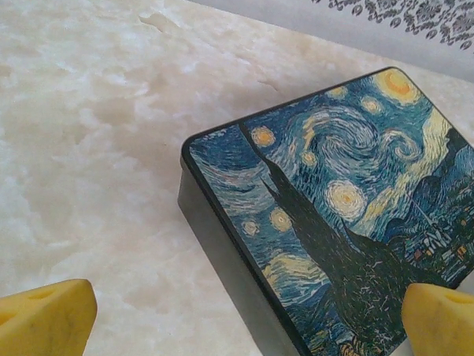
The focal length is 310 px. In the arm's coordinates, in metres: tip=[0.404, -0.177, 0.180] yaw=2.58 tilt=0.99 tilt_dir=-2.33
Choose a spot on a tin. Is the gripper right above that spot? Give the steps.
Tin: at (346, 221)
Spot straight below the gripper: (184, 331)
Offset right in the picture ≈ 0.092 m
Offset up in the picture ≈ 0.065 m
Picture right, in the arm's axes = (cos(yaw), sin(yaw)) = (cos(2.58), sin(2.58)) = (-0.846, 0.533)
Picture up, in the arm's axes = (-sin(yaw), cos(yaw)) = (-0.533, -0.846)
Move = offset right × picture right + offset up × picture up = 0.092 × (-0.846, 0.533) + 0.065 × (-0.533, -0.846) = (-0.112, -0.006) m
Target = tip + move = (0.404, -0.177) + (-0.112, -0.006) = (0.292, -0.183) m
Length of the move = √((-0.112)² + (-0.006)²) = 0.112 m
Lined up (within 0.02 m)? 0.112 ≥ 0.02, so no
